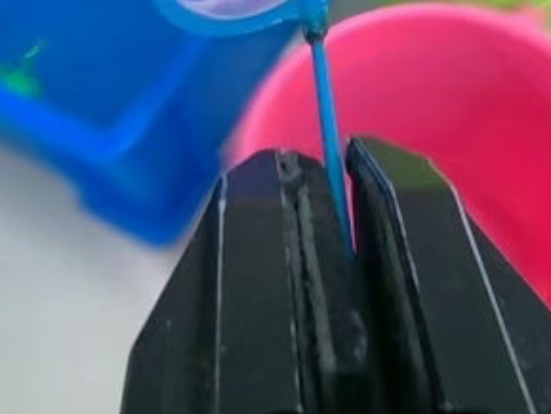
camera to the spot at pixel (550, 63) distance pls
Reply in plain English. I'd estimate 20.5 cm.
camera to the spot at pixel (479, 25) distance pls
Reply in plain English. I'd estimate 21.0 cm.
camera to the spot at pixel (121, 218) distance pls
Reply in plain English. I'd estimate 30.4 cm.
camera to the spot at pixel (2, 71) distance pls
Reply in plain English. I'd estimate 33.2 cm.
